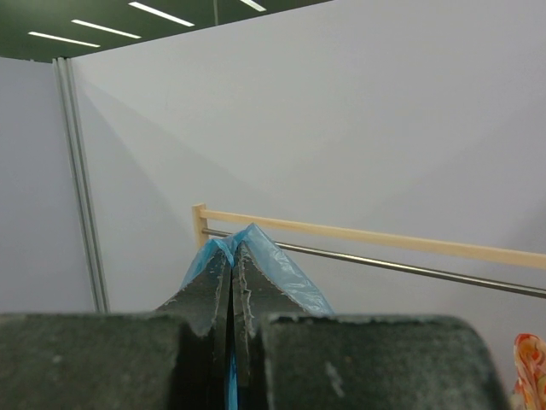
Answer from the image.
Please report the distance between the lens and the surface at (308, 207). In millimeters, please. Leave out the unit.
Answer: 735
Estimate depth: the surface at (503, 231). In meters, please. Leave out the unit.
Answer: 0.621
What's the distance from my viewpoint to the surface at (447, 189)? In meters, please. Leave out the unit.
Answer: 0.638
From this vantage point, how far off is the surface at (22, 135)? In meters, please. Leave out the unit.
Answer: 0.802
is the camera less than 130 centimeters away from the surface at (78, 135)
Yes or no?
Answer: yes
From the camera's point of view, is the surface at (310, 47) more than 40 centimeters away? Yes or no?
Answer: yes
